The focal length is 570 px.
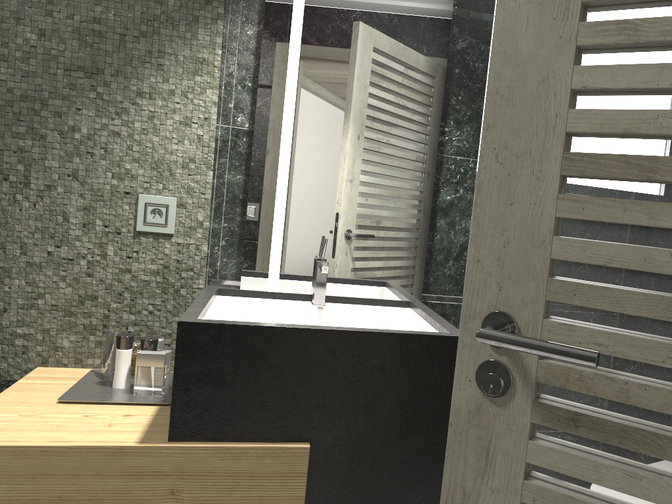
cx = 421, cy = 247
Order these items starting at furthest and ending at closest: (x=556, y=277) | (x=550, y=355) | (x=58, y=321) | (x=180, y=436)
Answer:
(x=58, y=321) → (x=180, y=436) → (x=556, y=277) → (x=550, y=355)

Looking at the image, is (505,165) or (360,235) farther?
(360,235)

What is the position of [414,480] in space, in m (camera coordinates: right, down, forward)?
(-0.02, 0.68, 1.68)

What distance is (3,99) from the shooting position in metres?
1.88

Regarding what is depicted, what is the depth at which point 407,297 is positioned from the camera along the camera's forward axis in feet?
7.28

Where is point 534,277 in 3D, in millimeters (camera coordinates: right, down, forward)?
(178, 48, 909)

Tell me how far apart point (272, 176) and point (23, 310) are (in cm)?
95

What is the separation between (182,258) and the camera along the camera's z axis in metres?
2.05

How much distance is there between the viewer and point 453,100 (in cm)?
224

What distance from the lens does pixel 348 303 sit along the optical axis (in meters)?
2.16

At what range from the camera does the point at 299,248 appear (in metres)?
2.10

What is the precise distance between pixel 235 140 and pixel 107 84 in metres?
0.45

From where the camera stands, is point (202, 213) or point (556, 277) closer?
point (556, 277)

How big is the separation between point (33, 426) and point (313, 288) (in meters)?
0.91

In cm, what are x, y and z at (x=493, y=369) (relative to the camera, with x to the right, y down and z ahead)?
(12, 20, 94)

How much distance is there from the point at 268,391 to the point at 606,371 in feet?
3.27

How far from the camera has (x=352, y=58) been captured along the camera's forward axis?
2.09 meters

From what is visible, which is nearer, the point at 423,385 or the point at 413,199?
the point at 423,385

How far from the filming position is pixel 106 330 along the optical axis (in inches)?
79.3

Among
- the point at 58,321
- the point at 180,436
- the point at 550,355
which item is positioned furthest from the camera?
the point at 58,321

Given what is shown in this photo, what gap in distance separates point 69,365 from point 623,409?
75.3 inches

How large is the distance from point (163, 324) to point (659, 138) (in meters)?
1.81

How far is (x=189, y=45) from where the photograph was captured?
6.57 feet
